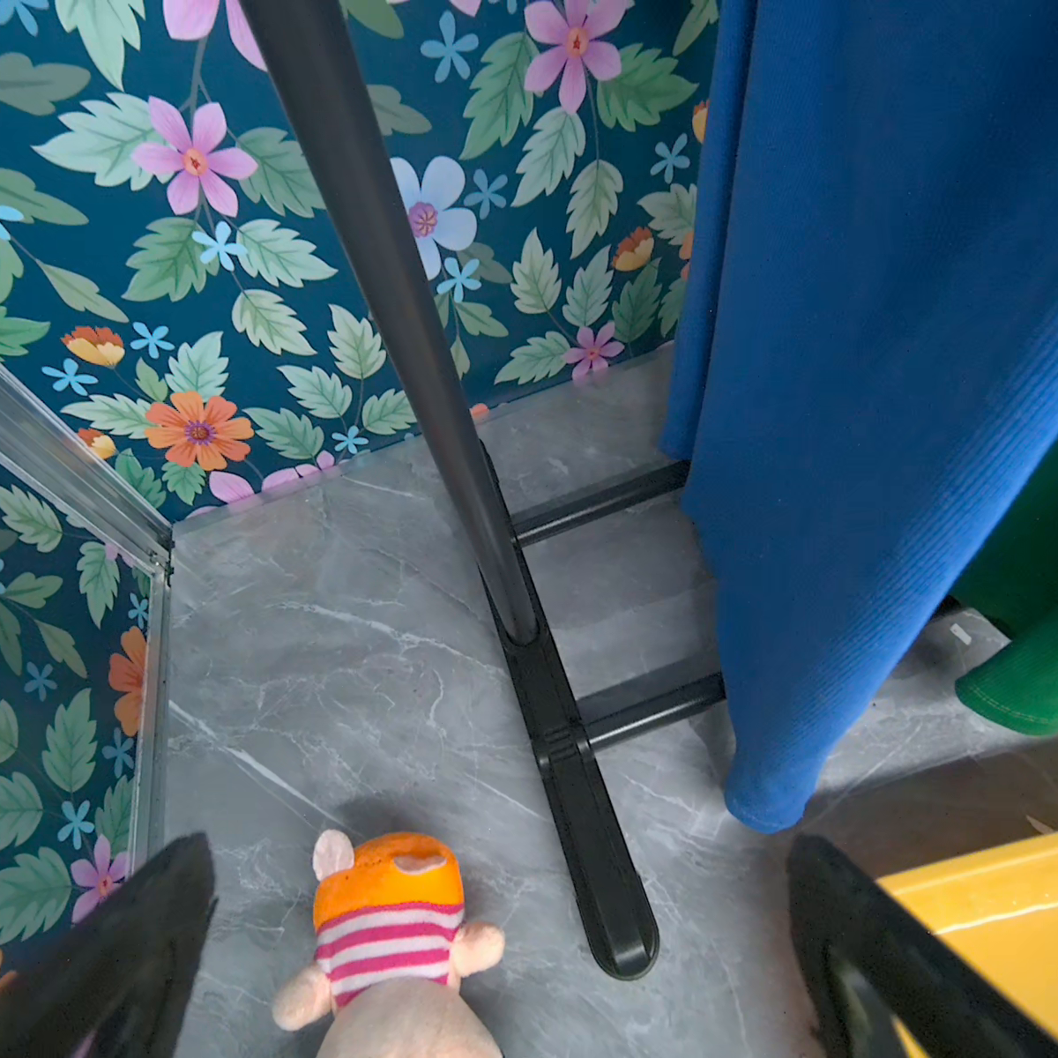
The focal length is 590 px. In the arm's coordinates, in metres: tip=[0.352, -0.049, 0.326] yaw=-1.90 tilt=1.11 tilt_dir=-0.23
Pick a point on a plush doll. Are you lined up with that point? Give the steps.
Plush doll: at (398, 949)
Where the gripper would land if it went straight down: (606, 958)
Offset right in the picture ~ -0.102 m
Offset up in the picture ~ 0.002 m
Picture right, in the arm's axes = (cos(yaw), sin(yaw)) = (cos(-1.90), sin(-1.90)) = (-0.323, -0.946)
Picture up, in the arm's axes = (-sin(yaw), cos(yaw)) = (0.946, -0.323)
Move = offset right * picture right + offset up * picture up = -0.102 * (-0.323, -0.946) + 0.002 * (0.946, -0.323) = (0.035, 0.096) m
Target = tip + move = (0.352, -0.049) + (0.035, 0.096) = (0.387, 0.047) m
Length of the move = sqrt(0.035**2 + 0.096**2) = 0.102 m
Lined up (within 0.02 m)? 0.102 >= 0.02, so no
